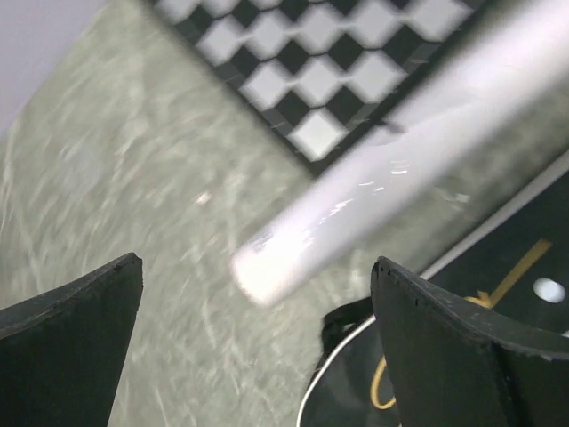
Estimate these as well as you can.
**Question:** Estimate the distance between the camera and the spot at column 103, row 262.
[A] 318 mm [B] 650 mm [C] 455 mm
**Answer:** [C] 455 mm

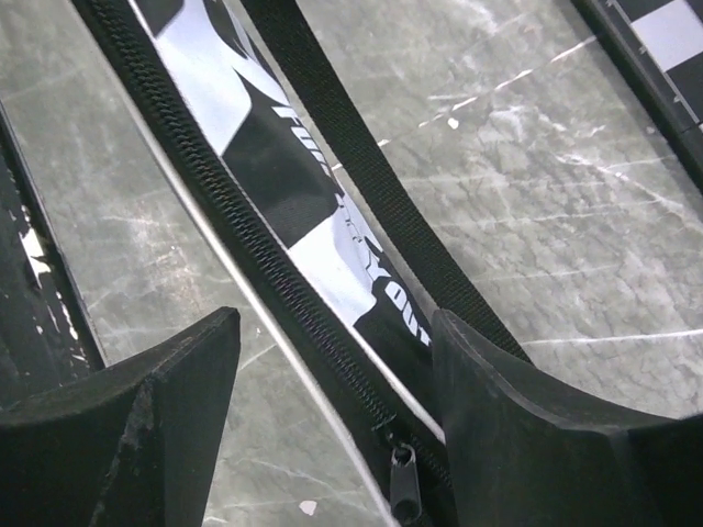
**Question:** Estimate the distance between the camera and the spot at column 79, row 154.
[A] 208 mm [B] 304 mm
**Answer:** [B] 304 mm

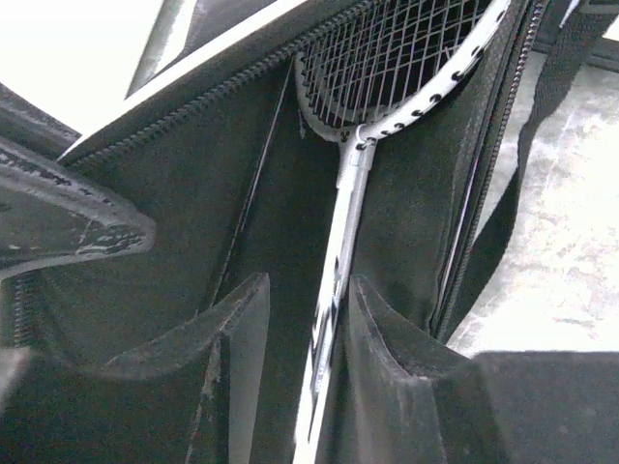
**Question:** Estimate the distance between the camera and the spot at column 250, row 372.
[A] 108 mm [B] 61 mm
**Answer:** [A] 108 mm

